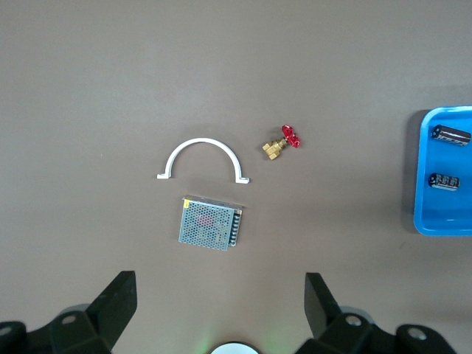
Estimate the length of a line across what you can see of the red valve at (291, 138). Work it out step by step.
Actual size ≈ 5.0 cm
Endpoints: (283, 125), (297, 146)
Size in the image = √((297 − 283)² + (146 − 125)²) = 25 px
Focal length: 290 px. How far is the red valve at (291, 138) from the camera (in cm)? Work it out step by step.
Depth = focal length × actual size / size in the image = 290 × 5.0 / 25 = 58.0 cm
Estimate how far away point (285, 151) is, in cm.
61.5
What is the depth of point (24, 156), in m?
0.658
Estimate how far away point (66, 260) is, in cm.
69.9
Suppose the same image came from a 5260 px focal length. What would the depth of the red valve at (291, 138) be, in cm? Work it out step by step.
Depth = focal length × actual size / size in the image = 5260 × 5.0 / 25 = 1052.0 cm
